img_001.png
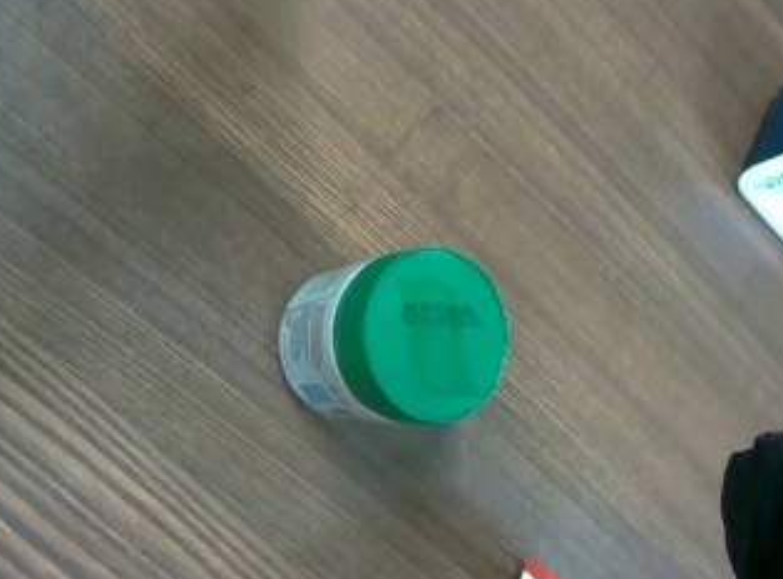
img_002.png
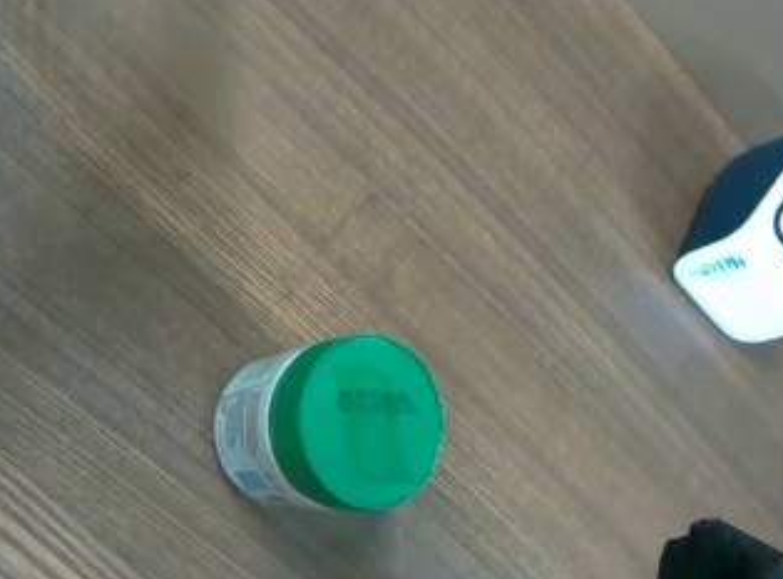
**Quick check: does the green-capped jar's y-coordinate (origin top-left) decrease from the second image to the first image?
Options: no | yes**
yes

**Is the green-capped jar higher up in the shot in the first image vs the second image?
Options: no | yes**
yes

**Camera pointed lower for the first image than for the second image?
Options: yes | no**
yes

